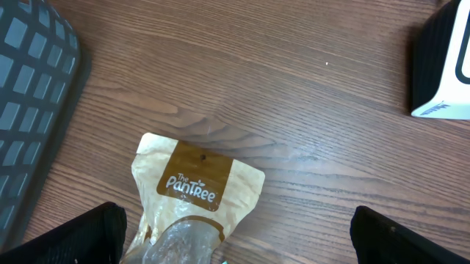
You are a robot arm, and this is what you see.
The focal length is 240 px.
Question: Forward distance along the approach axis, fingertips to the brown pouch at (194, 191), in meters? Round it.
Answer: 0.13 meters

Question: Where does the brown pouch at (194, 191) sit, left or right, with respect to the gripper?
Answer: left

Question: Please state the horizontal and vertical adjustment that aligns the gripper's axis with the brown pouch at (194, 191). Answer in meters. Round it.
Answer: left: 0.04 meters, then down: 0.09 meters

